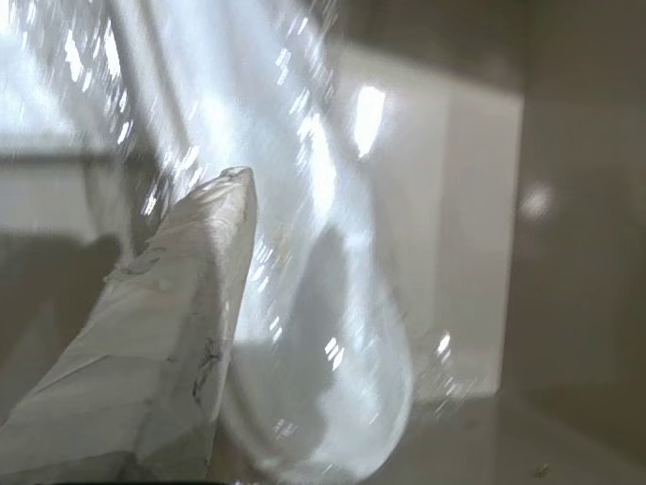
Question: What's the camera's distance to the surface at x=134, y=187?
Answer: around 31.5cm

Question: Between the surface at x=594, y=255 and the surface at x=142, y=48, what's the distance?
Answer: around 24.8cm

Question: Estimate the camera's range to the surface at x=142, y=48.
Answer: around 26.5cm

